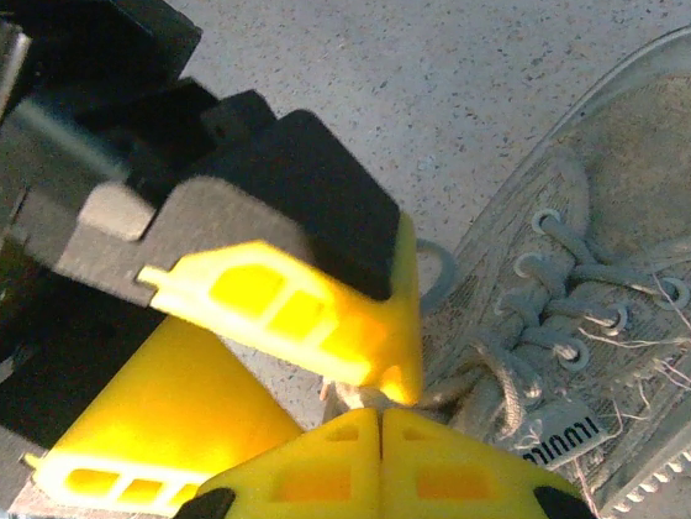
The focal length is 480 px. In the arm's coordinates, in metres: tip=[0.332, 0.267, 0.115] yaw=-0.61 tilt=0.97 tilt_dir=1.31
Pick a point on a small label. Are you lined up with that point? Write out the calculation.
Small label: pixel (559, 439)
Going straight down, the gripper lands at: (510, 454)
Error right in the picture ≈ 0.025 m
Error up in the picture ≈ 0.001 m
Picture right, in the arm's axes = (cos(yaw), sin(yaw)) = (cos(-0.61), sin(-0.61)) = (0.820, -0.573)
Picture up, in the arm's axes = (-sin(yaw), cos(yaw)) = (0.573, 0.820)
Move = error right × picture right + error up × picture up = 0.025 × (0.820, -0.573) + 0.001 × (0.573, 0.820) = (0.021, -0.014) m
Target = tip + move = (0.332, 0.267) + (0.021, -0.014) = (0.353, 0.253) m
Length of the move = √(0.021² + (-0.014)²) = 0.025 m
Lined up (within 0.02 m)? 0.025 ≥ 0.02, so no
